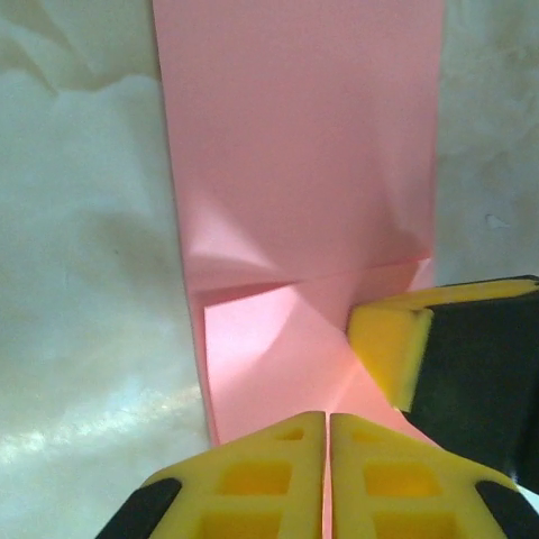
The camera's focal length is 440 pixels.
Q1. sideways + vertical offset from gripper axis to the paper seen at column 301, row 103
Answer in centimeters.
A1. Left: 0.9 cm, up: 5.9 cm.

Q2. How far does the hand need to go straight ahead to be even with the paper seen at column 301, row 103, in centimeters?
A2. 7.6 cm.

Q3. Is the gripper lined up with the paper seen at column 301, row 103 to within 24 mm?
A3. No.

